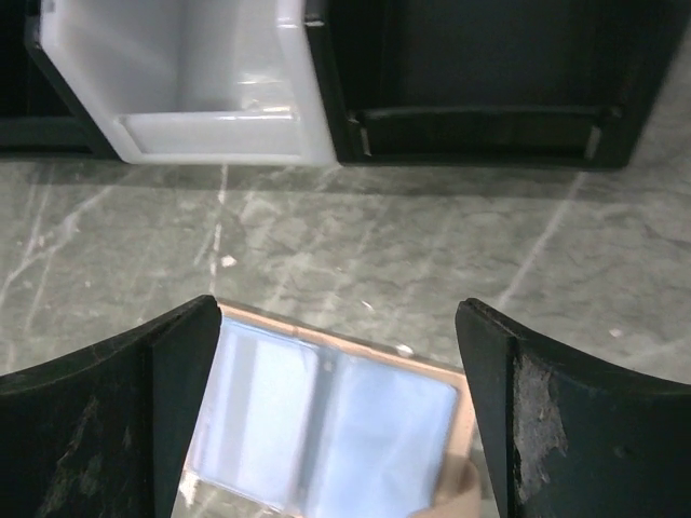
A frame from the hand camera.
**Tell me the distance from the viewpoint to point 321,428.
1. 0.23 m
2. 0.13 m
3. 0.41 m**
1

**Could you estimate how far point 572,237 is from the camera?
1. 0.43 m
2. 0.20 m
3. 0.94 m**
2

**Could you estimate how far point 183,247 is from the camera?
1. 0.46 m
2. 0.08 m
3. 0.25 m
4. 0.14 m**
3

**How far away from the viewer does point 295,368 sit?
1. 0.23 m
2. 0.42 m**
1

